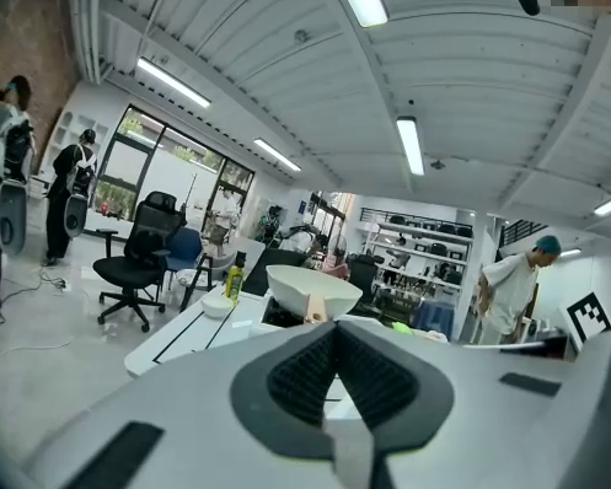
Question: farther from camera: pixel <395, 241> or pixel <231, 95>?
Answer: pixel <395, 241>

Question: If I drew a straight line from pixel <231, 95> to pixel <223, 167>, how long would it be? In m, please.
Answer: 1.97

Question: So how far away from us is pixel <170, 170> in this picture? In m, please.
Answer: 3.20

